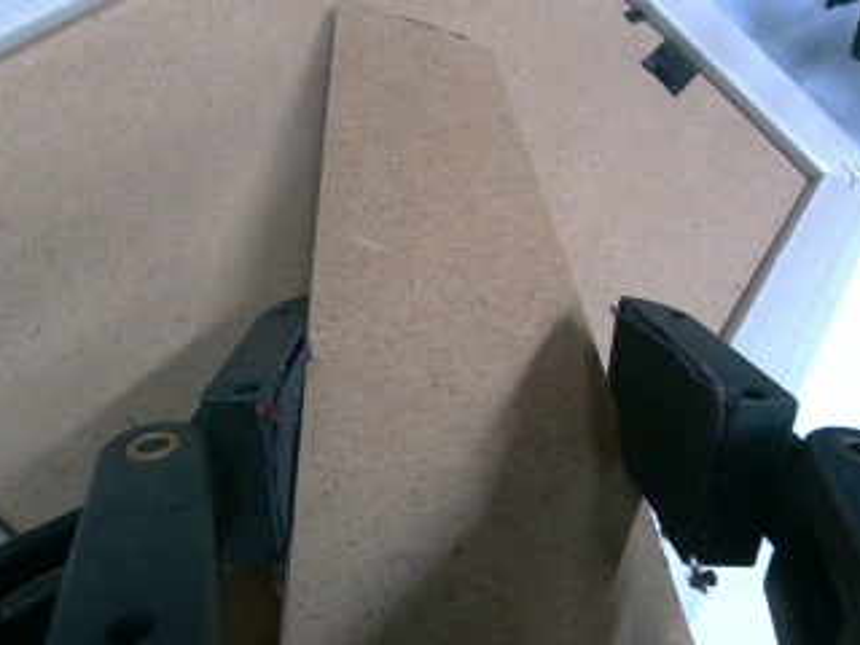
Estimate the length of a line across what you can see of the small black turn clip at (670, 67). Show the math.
True size ≈ 1.6 cm
Opposite edges: (653, 50), (687, 84)
Apparent size = √((687 − 653)² + (84 − 50)²) = 48 px
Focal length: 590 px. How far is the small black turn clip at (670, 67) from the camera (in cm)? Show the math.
Distance = focal length × true size / apparent size = 590 × 1.6 / 48 = 19.7 cm
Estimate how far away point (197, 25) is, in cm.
14.3
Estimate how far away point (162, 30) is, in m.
0.139
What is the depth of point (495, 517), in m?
0.079
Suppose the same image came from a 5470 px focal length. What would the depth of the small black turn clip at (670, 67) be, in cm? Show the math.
Distance = focal length × true size / apparent size = 5470 × 1.6 / 48 = 182.3 cm
